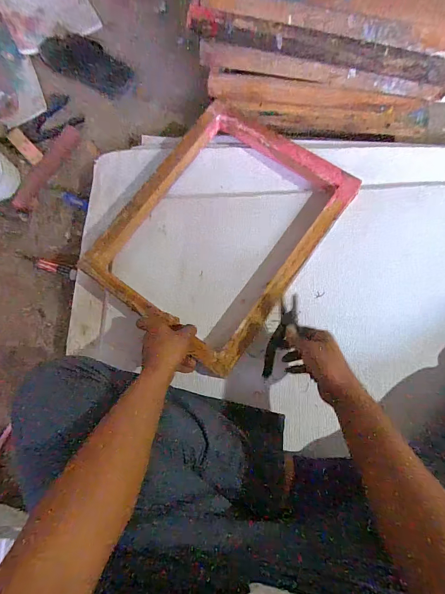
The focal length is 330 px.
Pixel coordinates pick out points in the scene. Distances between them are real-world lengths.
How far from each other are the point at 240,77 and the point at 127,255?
1.390 ft

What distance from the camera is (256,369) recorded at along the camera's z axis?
0.566 m

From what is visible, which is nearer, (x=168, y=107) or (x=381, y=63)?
(x=381, y=63)

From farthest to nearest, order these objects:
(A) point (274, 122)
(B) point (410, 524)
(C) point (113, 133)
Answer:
(C) point (113, 133) > (A) point (274, 122) > (B) point (410, 524)

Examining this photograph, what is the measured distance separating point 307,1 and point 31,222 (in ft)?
2.285

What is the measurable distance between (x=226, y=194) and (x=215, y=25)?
294 millimetres

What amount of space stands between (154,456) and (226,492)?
10.4 centimetres

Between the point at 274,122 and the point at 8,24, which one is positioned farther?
the point at 8,24

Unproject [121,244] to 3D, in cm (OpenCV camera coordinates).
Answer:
(-20.3, -10.5, 65.8)

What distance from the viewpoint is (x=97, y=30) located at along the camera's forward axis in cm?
83.1

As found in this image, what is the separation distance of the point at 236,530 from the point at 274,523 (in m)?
0.048

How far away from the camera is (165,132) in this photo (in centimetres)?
76.7

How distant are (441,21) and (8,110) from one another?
903 millimetres

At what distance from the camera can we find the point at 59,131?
779 mm

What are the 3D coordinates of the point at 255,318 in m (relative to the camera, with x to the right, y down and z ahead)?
(0.057, 0.038, 0.572)

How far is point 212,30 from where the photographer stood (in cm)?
60.2

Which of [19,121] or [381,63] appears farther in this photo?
[19,121]

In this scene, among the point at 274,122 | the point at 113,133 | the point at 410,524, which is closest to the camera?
the point at 410,524

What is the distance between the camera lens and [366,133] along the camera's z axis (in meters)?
0.719

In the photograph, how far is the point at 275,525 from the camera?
0.394m

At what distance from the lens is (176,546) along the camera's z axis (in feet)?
1.180

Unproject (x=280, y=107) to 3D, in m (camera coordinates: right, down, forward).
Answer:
(0.123, -0.401, 0.693)

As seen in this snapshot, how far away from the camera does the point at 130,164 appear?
2.339 ft
